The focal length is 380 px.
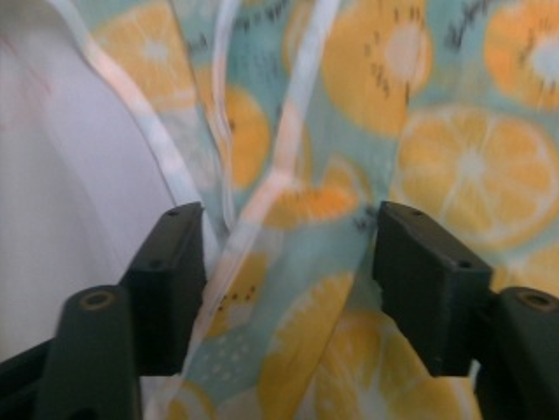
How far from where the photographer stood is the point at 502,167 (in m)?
0.125

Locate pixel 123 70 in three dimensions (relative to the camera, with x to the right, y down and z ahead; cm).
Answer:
(-5.8, -5.2, 13.8)

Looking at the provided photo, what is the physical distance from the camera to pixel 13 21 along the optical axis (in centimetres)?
14.1

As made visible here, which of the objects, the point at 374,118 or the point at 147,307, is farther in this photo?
the point at 374,118

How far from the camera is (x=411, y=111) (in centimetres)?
11.3

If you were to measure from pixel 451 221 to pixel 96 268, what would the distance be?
0.105 meters

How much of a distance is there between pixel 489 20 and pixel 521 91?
2.7 cm

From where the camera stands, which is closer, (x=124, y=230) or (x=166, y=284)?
(x=166, y=284)

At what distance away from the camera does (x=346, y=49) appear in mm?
116

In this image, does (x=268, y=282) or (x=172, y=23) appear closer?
(x=268, y=282)

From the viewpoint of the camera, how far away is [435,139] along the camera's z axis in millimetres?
124

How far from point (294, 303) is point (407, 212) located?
0.035m

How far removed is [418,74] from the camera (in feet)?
0.385

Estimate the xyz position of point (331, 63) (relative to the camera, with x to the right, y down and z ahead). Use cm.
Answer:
(1.5, -4.4, 11.5)

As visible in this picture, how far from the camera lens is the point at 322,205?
4.07 inches

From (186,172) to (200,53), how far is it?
0.166ft

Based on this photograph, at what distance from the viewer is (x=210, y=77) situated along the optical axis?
13.2 centimetres

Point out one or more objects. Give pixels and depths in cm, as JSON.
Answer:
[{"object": "pale bag strap", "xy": [283, 160], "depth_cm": 10.9}]
